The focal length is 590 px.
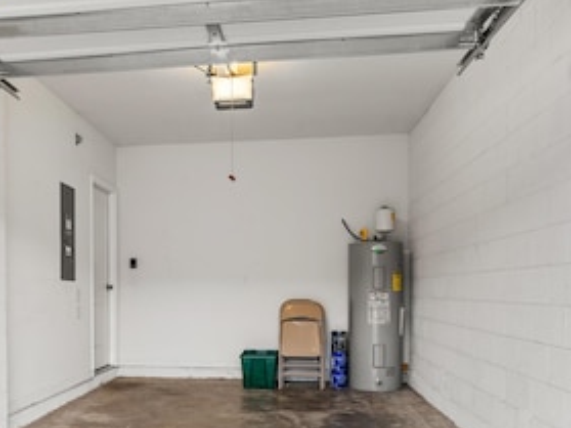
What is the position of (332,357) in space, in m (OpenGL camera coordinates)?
(0.46, -1.50, -6.15)

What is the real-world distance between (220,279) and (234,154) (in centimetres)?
141

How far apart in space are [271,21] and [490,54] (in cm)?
158

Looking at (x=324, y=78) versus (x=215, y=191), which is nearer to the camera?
(x=324, y=78)

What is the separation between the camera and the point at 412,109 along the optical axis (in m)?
5.82

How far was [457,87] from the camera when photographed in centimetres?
488

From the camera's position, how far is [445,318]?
496 centimetres

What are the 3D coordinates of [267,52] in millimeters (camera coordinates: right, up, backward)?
(-142, 937, -3684)

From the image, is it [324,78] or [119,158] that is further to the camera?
[119,158]

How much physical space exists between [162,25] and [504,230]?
226 centimetres

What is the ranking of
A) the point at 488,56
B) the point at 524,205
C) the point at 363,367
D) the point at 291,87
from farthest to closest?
the point at 363,367
the point at 291,87
the point at 488,56
the point at 524,205

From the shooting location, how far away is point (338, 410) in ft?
16.2

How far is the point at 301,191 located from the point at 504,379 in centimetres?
352

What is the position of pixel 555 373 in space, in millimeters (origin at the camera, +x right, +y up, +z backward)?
(1226, -763, -2945)

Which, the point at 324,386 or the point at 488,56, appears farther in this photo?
the point at 324,386

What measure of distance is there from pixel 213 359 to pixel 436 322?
8.35 ft

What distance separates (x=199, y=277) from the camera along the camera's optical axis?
660 cm

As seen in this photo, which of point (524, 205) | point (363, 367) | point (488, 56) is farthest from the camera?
point (363, 367)

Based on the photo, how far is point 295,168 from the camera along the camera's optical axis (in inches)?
264

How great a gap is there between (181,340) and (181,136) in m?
2.28

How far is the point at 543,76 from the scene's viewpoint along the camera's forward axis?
3.26 metres

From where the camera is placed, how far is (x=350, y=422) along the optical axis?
4.48m

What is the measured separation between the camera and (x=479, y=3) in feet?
10.5
